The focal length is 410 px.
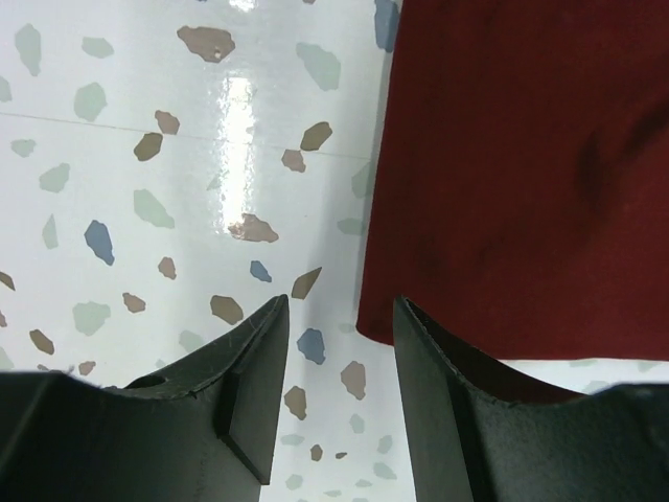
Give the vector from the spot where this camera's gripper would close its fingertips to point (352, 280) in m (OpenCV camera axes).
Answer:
(0.006, -0.008, 0.029)

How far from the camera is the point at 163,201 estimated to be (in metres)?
0.17

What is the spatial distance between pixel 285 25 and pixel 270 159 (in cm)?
4.9

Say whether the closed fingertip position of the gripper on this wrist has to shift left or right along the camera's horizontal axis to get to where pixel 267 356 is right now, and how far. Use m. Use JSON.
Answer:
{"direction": "left", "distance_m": 0.018}

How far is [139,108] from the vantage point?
0.16 meters

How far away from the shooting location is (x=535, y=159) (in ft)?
0.51

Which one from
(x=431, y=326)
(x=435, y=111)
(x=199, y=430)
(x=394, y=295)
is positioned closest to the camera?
(x=199, y=430)

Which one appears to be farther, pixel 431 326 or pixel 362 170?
pixel 362 170

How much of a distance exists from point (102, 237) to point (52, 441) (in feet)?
0.53

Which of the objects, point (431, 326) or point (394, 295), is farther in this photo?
point (394, 295)

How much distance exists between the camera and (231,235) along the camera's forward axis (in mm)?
173

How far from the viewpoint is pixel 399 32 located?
146 millimetres

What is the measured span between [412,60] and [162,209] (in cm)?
11.5

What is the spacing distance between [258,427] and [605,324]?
0.16 metres

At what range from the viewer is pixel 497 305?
0.569ft

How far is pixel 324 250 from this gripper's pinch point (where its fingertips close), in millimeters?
33

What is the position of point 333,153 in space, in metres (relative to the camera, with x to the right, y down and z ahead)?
(-0.004, -0.041, 0.162)

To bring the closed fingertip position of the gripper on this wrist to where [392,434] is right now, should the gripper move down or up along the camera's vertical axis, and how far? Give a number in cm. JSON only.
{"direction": "down", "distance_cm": 7.0}

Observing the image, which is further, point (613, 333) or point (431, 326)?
point (613, 333)

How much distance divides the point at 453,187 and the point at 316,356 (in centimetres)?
9.6

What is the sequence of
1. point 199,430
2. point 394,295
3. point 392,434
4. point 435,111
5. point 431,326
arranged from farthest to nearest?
point 392,434 > point 394,295 > point 435,111 > point 431,326 > point 199,430

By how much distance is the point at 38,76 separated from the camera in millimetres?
156

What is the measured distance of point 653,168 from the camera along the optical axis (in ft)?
0.50

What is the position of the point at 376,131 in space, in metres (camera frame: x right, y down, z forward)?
(0.013, -0.049, 0.159)

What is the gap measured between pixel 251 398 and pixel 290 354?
0.10 meters

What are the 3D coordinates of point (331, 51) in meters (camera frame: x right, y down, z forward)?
(-0.004, -0.076, 0.151)

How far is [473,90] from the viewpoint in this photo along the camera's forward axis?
5.88 inches
